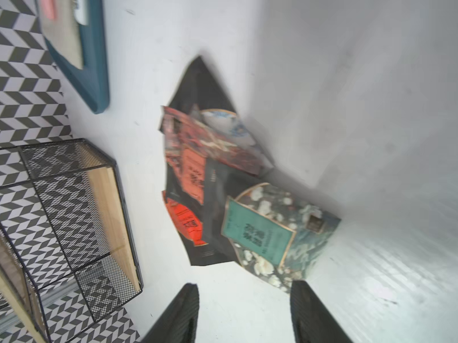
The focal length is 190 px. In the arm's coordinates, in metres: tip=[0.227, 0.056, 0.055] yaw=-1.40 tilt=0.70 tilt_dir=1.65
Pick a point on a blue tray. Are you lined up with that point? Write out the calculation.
Blue tray: at (89, 80)
Where the gripper would land if lowered straight down: (268, 244)
Offset right in the image ≈ -0.292 m
Offset up in the image ≈ 0.095 m
Image right, in the arm's axes = (cos(yaw), sin(yaw)) = (cos(-1.40), sin(-1.40)) = (0.170, -0.985)
Image up, in the arm's axes = (-sin(yaw), cos(yaw)) = (0.985, 0.170)
Move = offset right × image right + offset up × image up = -0.292 × (0.170, -0.985) + 0.095 × (0.985, 0.170) = (0.044, 0.304) m
New position = tip + move = (0.227, 0.056) + (0.044, 0.304) = (0.271, 0.360) m
Distance to move = √(0.044² + 0.304²) = 0.307 m
Lined up (within 0.02 m)? 0.307 ≥ 0.02, so no
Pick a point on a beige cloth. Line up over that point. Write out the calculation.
Beige cloth: at (60, 30)
Where the gripper would land if lowered straight down: (268, 244)
Offset right in the image ≈ -0.324 m
Offset up in the image ≈ 0.151 m
Image right, in the arm's axes = (cos(yaw), sin(yaw)) = (cos(-1.40), sin(-1.40)) = (0.170, -0.985)
Image up, in the arm's axes = (-sin(yaw), cos(yaw)) = (0.985, 0.170)
Move = offset right × image right + offset up × image up = -0.324 × (0.170, -0.985) + 0.151 × (0.985, 0.170) = (0.094, 0.345) m
New position = tip + move = (0.227, 0.056) + (0.094, 0.345) = (0.321, 0.401) m
Distance to move = √(0.094² + 0.345²) = 0.358 m
Already lined up (within 0.02 m)? 0.358 ≥ 0.02, so no
